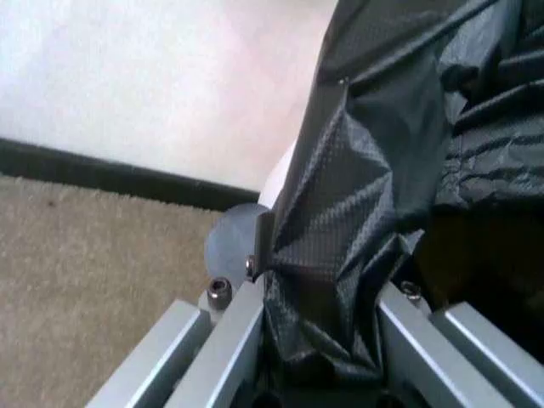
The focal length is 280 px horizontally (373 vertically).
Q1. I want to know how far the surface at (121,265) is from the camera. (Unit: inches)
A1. 16.2 inches

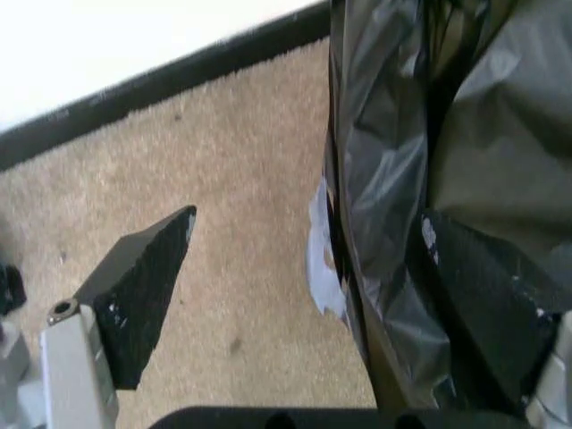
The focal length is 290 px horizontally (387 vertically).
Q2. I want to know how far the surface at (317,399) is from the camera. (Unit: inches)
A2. 14.3 inches

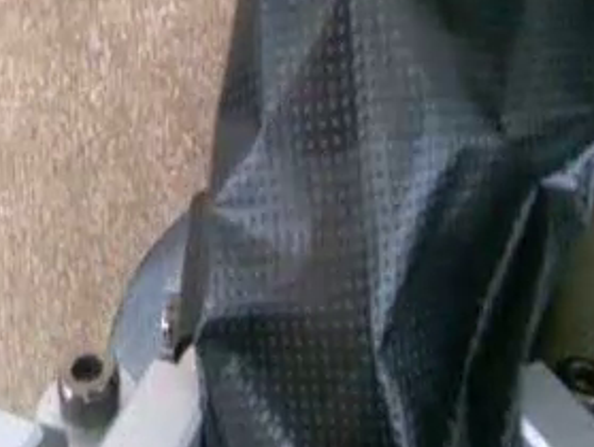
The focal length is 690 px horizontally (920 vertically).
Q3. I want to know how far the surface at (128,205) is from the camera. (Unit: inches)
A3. 13.2 inches

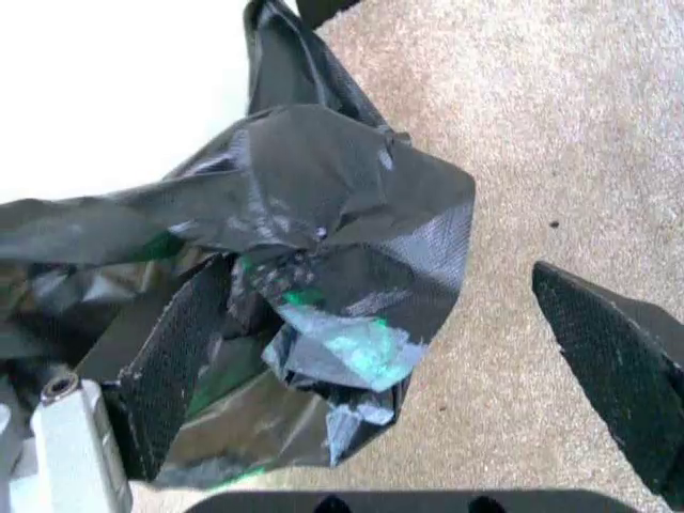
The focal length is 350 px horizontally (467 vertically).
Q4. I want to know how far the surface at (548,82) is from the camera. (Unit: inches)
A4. 14.7 inches

